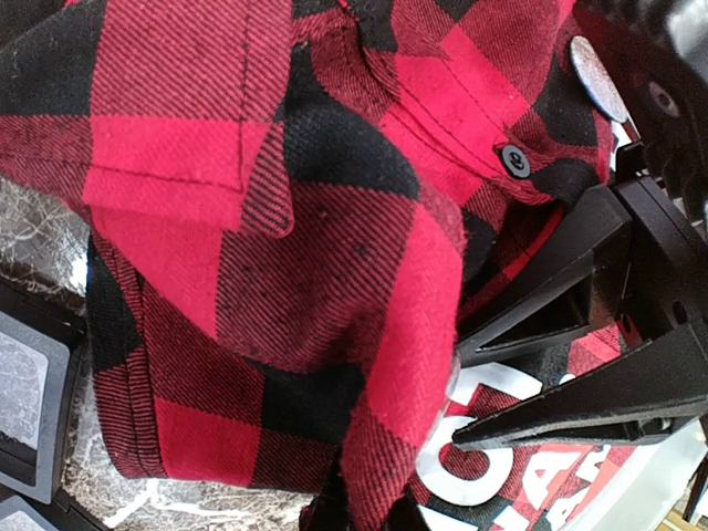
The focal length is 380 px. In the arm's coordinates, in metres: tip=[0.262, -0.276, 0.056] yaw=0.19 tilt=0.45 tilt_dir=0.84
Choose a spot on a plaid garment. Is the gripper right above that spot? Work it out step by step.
Plaid garment: pixel (289, 356)
Going straight down, the gripper lands at: (315, 401)
Gap right in the image ≈ -0.017 m
Gap up in the image ≈ 0.038 m
Image right, in the arm's axes = (cos(yaw), sin(yaw)) = (cos(0.19), sin(0.19)) = (0.982, 0.189)
Image up, in the arm's axes = (-sin(yaw), cos(yaw)) = (-0.189, 0.982)
Move = gap right × image right + gap up × image up = -0.017 × (0.982, 0.189) + 0.038 × (-0.189, 0.982) = (-0.024, 0.034) m
Goal = tip + move = (0.262, -0.276) + (-0.024, 0.034) = (0.238, -0.242) m
Length of the move = √((-0.024)² + 0.034²) = 0.042 m
Lined up (within 0.02 m)? 0.042 ≥ 0.02, so no
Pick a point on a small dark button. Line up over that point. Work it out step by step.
Small dark button: pixel (514, 160)
Going straight down, the gripper lands at: (315, 401)
Gap right in the image ≈ 0.057 m
Gap up in the image ≈ 0.082 m
Image right, in the arm's axes = (cos(yaw), sin(yaw)) = (cos(0.19), sin(0.19)) = (0.982, 0.189)
Image up, in the arm's axes = (-sin(yaw), cos(yaw)) = (-0.189, 0.982)
Move = gap right × image right + gap up × image up = 0.057 × (0.982, 0.189) + 0.082 × (-0.189, 0.982) = (0.040, 0.091) m
Goal = tip + move = (0.262, -0.276) + (0.040, 0.091) = (0.302, -0.185) m
Length of the move = √(0.040² + 0.091²) = 0.099 m
Lined up already (within 0.02 m)? 0.099 ≥ 0.02, so no
